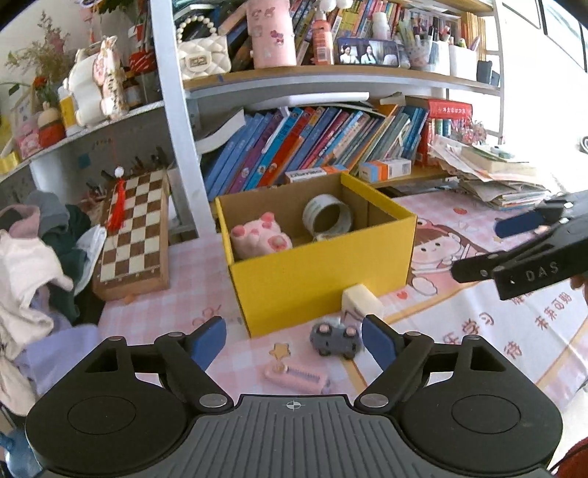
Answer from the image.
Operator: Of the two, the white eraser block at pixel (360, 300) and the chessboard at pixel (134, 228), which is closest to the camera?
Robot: The white eraser block is closer to the camera.
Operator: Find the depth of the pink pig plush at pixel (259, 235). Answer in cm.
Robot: The camera is 42.5 centimeters from the pink pig plush at pixel (259, 235).
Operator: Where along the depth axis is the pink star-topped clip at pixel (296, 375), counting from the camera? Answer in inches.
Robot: 10.7 inches or so.
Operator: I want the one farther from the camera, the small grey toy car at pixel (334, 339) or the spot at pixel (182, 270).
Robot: The spot at pixel (182, 270) sits farther back.
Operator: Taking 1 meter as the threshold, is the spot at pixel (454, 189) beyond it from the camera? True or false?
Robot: false
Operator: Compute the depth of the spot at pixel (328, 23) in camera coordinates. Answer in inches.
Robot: Roughly 17.1 inches from the viewpoint.
